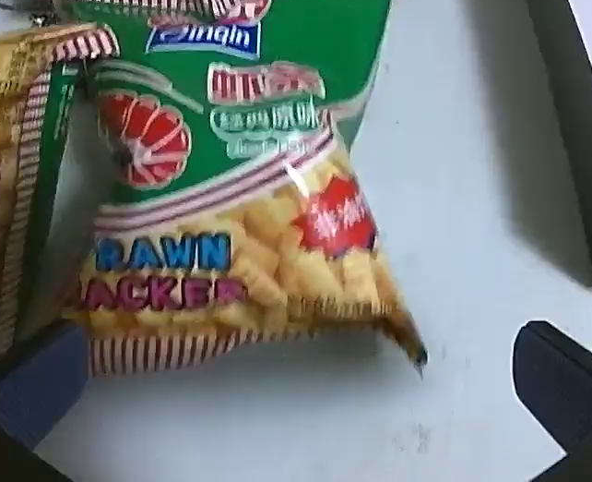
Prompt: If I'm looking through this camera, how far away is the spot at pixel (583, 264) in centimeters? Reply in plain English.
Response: 22.6 cm or so.

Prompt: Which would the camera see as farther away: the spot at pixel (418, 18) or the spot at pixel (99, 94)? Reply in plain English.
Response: The spot at pixel (418, 18) is the farther one.

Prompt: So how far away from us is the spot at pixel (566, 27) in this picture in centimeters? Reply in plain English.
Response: Somewhere near 23.1 cm.

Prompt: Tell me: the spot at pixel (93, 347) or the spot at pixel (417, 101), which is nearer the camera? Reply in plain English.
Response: The spot at pixel (93, 347) is the nearer one.

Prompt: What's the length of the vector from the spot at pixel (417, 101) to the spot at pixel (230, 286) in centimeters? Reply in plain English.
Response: Just about 12.2 cm.

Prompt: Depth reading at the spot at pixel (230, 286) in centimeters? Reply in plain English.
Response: Depth: 18.5 cm.

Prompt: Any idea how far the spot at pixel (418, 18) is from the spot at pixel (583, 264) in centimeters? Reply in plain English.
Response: Around 12.9 cm, point to point.

